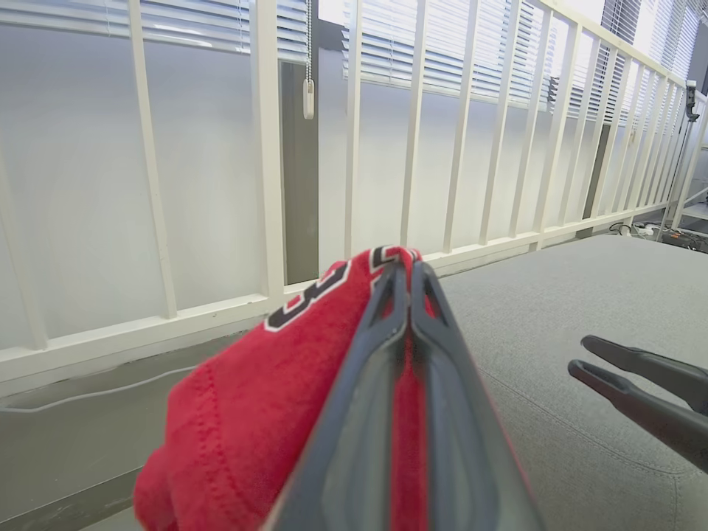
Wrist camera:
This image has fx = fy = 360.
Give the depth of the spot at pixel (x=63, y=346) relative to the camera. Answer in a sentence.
It's 0.621 m away.

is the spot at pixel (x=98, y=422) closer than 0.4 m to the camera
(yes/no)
No.

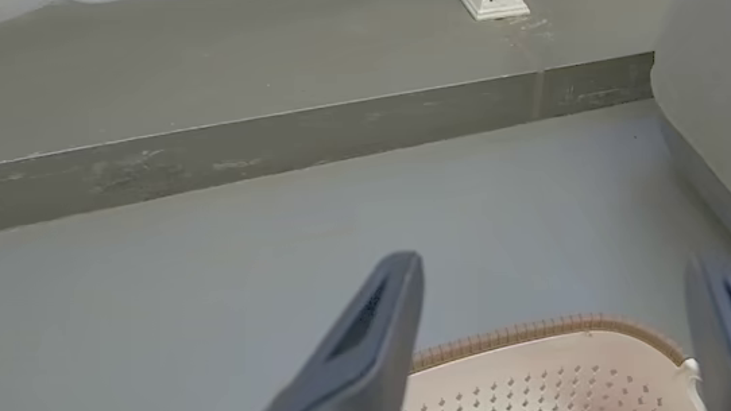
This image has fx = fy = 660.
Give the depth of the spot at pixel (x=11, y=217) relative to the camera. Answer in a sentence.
It's 0.686 m away.

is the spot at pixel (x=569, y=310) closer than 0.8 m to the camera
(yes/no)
Yes.

